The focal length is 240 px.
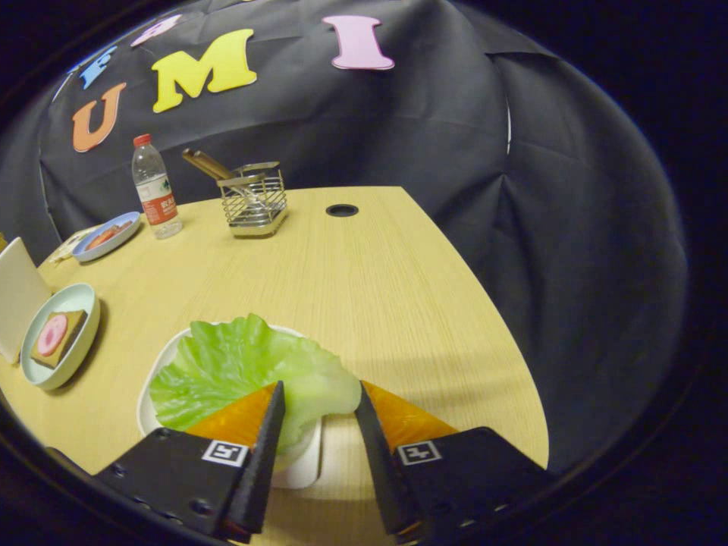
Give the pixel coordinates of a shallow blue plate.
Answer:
(107,236)

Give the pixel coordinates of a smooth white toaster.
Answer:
(9, 296)

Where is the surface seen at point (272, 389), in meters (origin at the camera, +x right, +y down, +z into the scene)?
(-0.051, 0.079, 0.120)

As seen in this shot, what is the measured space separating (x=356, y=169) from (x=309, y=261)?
0.472 m

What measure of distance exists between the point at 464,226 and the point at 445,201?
0.109 meters

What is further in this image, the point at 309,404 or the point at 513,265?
the point at 513,265

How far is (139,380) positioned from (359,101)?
764mm

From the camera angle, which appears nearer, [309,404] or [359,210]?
[309,404]

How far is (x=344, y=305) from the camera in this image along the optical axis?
0.224 metres

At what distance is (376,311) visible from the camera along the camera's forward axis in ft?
0.716

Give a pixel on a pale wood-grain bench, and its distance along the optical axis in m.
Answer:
(362, 280), 0.256 m

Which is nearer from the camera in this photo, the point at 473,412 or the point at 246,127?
the point at 473,412

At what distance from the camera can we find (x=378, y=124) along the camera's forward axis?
551 mm

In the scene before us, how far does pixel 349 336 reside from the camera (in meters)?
0.192

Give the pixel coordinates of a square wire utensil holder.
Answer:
(253, 201)

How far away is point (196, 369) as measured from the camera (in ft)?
0.417

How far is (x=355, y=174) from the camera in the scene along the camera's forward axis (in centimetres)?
64.0

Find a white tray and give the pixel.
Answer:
(305,471)

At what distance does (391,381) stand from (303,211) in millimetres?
353

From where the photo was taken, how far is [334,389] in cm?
12.8

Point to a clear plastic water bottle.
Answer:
[155,189]

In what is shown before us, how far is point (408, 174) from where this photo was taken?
2.139ft

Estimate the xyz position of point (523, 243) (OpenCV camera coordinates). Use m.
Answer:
(0.439, -0.090, 0.552)
